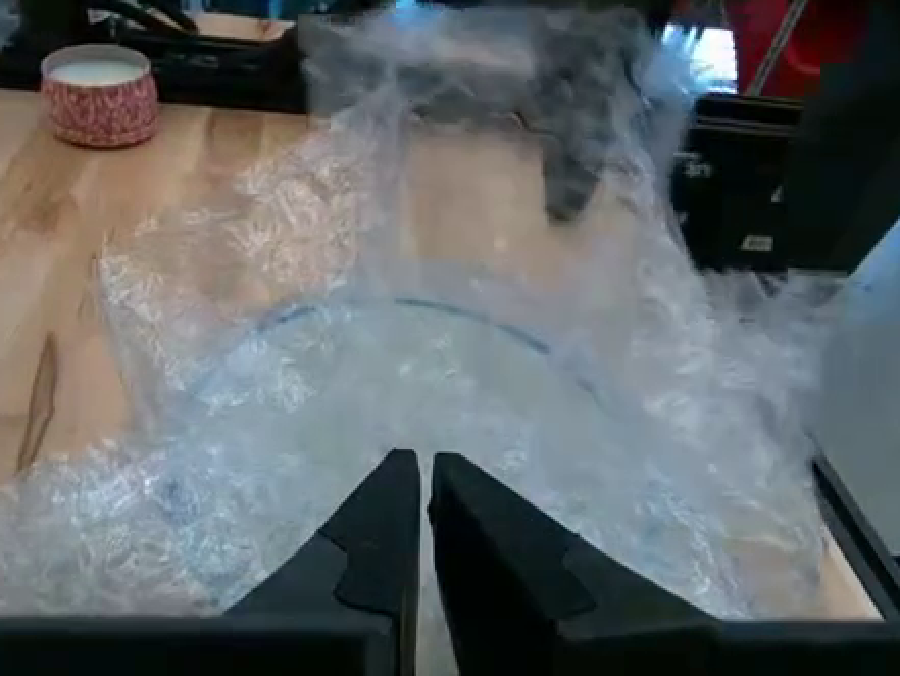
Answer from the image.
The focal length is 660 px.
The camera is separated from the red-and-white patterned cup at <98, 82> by 0.285 m.
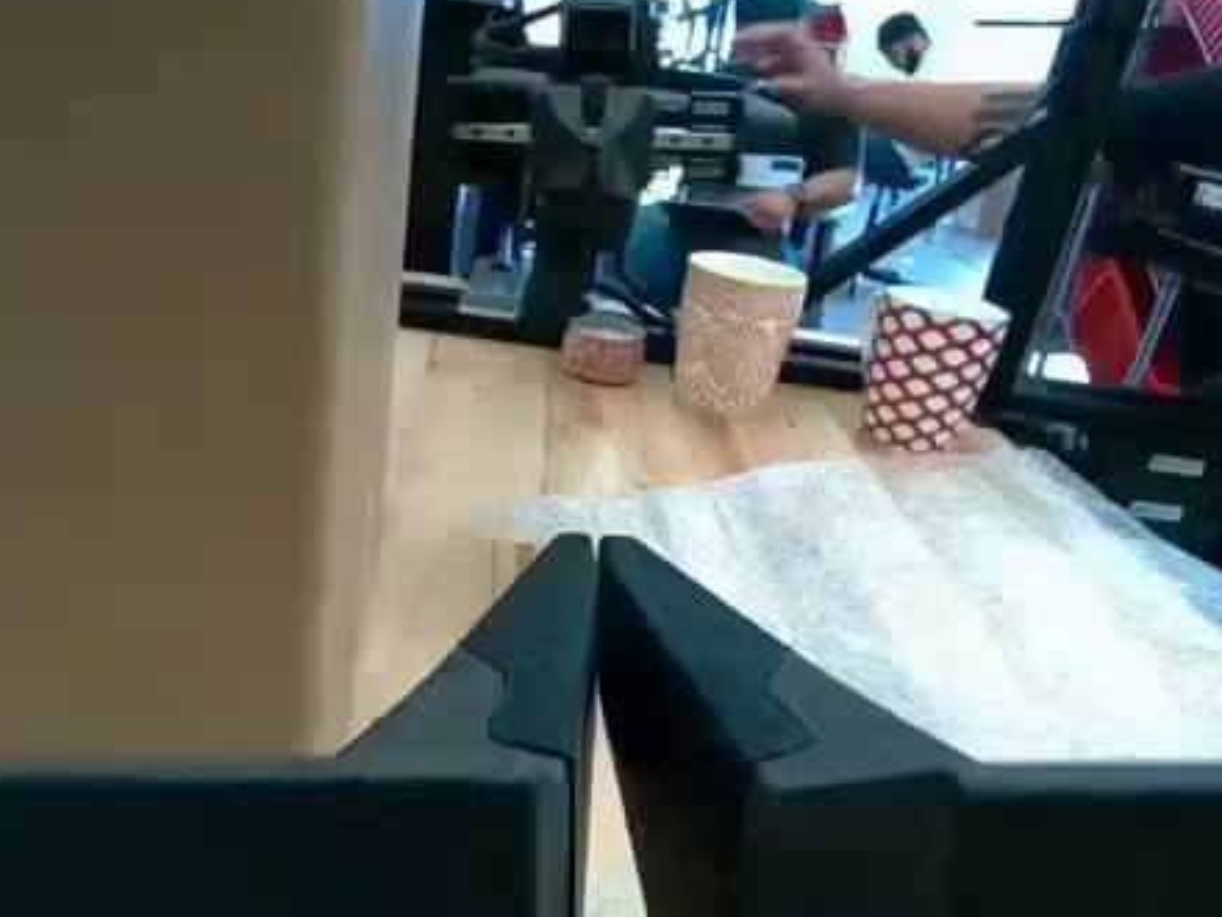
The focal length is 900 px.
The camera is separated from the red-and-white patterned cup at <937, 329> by 0.592 m.
